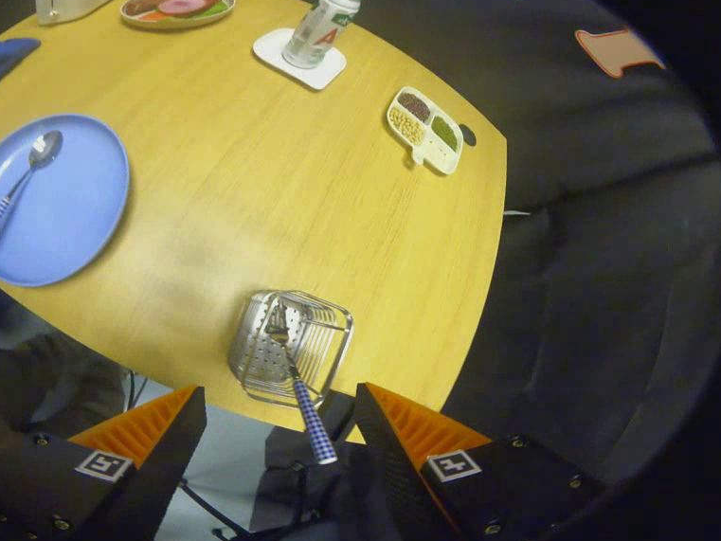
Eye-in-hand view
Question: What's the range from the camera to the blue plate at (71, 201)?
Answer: Roughly 7.8 inches from the viewpoint.

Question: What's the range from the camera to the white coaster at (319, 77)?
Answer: Roughly 14.3 inches from the viewpoint.

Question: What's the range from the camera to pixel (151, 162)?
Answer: Roughly 9.9 inches from the viewpoint.

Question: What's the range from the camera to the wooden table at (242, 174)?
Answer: Roughly 12.0 inches from the viewpoint.

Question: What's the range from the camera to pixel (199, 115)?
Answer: Roughly 11.1 inches from the viewpoint.

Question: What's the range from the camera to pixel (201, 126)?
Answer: Roughly 11.1 inches from the viewpoint.

